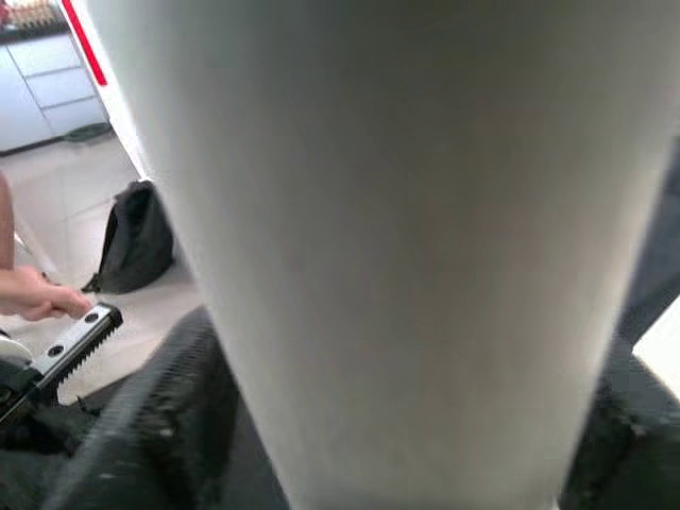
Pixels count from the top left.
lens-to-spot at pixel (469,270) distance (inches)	1.9
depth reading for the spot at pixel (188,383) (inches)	2.5
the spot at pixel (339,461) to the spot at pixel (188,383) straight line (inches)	1.0
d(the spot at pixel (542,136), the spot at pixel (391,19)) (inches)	0.7
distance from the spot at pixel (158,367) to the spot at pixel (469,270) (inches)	1.9
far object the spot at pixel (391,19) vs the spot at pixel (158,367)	spot at pixel (158,367)
